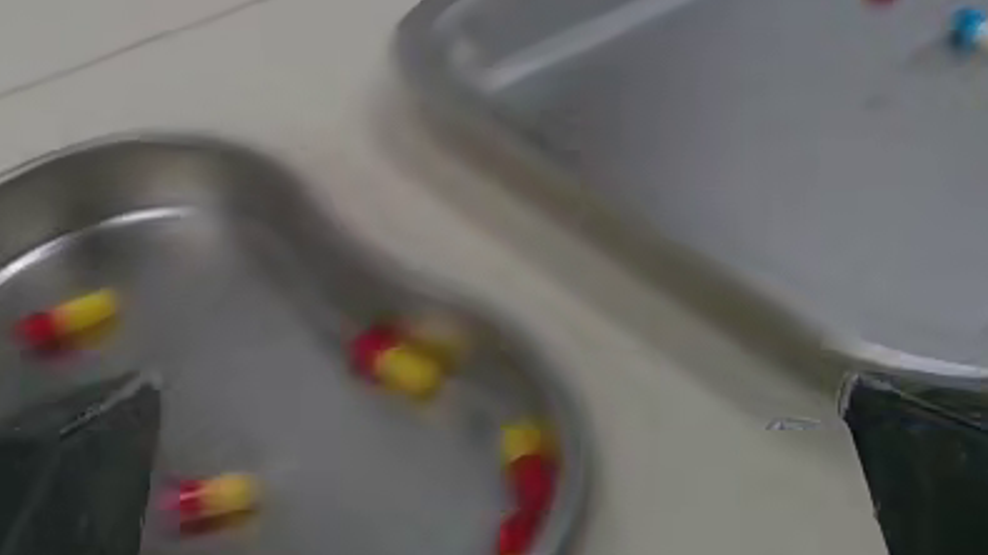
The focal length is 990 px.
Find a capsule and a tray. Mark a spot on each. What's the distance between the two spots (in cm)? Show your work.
Capsule: at (56, 328), depth ≈ 20.8 cm
Tray: at (246, 296), depth ≈ 21.3 cm
Offset in the image plane ≈ 4.0 cm
Depth offset = 21.3 − 20.8 = 0.5 cm
Straight-line distance = √(offset in the image plane² + depth offset²) = √(4.0² + 0.5²) = 4.0 cm
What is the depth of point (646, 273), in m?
0.212
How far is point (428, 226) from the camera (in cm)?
23.8
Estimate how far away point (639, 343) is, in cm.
20.3
